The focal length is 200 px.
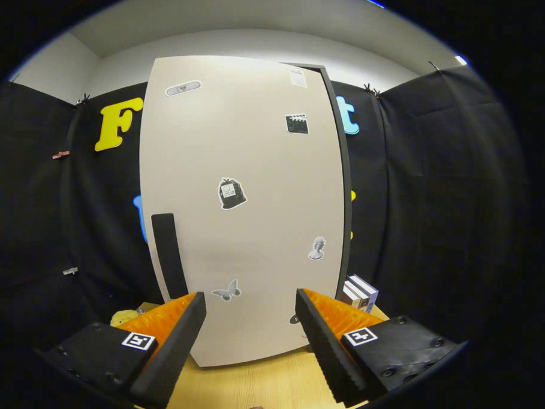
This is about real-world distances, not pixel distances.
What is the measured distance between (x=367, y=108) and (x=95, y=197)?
148.1 centimetres

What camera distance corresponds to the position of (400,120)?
829 mm

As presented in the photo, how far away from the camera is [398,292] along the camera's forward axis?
83.0cm

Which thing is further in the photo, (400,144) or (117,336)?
(400,144)

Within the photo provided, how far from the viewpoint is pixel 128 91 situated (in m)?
0.60

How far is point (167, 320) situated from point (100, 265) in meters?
0.84

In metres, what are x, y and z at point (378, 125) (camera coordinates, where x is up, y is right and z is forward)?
(0.521, 0.625, 0.927)

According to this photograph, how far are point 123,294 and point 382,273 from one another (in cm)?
134.9

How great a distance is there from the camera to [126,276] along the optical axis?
613mm

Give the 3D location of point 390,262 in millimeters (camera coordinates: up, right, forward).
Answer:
(-362, 676, 916)

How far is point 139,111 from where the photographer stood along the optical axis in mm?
629

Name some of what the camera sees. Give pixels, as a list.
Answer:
- tall beige shoe cabinet door (244,208)
- black vertical handle (168,255)

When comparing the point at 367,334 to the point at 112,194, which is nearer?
the point at 367,334

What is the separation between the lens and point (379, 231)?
943mm

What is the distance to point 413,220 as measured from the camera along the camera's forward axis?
2.676 ft

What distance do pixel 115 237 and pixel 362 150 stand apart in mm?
1232

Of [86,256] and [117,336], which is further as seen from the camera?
[86,256]

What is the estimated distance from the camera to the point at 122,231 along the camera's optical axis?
0.62 meters
